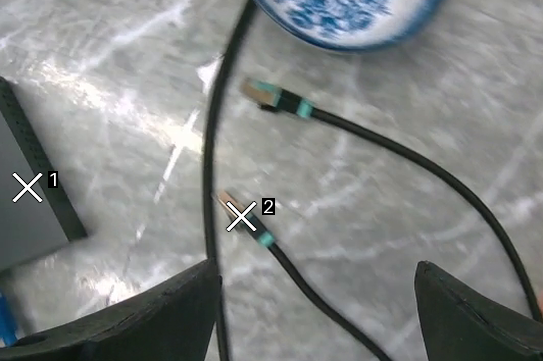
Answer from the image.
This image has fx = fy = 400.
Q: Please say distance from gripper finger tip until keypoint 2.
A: around 11.6 cm
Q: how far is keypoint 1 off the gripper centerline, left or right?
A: 15.3 cm left
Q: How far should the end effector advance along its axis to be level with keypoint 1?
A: around 6.4 cm
